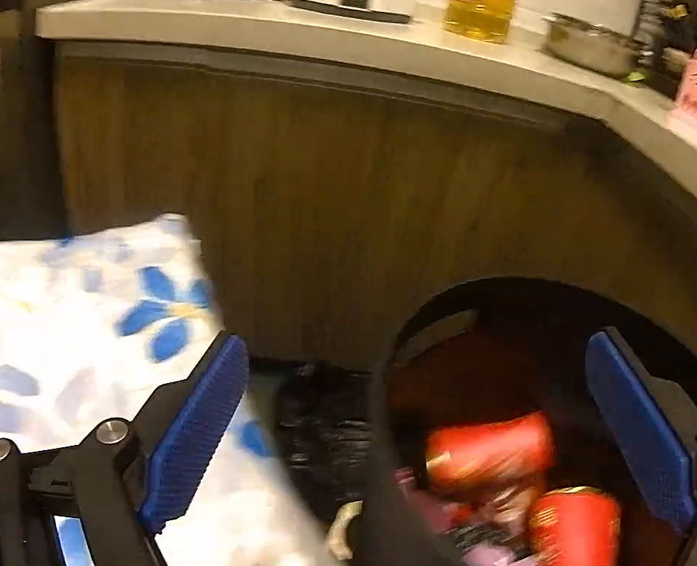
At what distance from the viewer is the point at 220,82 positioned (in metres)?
0.642

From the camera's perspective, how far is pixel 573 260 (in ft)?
2.362

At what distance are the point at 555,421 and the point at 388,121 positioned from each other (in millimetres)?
507

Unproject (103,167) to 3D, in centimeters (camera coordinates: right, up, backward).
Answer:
(-46.2, 19.3, -74.3)

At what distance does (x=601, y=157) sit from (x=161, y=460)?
2.484ft

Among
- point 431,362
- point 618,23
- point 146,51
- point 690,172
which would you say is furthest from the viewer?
point 618,23

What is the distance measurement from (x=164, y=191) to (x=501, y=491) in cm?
70.8

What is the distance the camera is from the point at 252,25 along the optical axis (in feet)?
1.892

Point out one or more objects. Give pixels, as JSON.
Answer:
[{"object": "black plastic bag", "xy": [323, 429]}]

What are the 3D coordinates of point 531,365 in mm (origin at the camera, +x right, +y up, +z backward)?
(134, -65, -319)

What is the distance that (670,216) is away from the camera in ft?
1.530

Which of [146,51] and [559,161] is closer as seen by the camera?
[146,51]

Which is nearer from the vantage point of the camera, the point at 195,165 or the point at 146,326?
the point at 146,326

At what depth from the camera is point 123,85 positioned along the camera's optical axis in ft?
2.128

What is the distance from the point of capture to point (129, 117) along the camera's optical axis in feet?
2.242

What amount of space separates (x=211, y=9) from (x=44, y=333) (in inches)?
22.12

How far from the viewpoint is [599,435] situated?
304mm

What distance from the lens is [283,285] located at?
2.858 feet
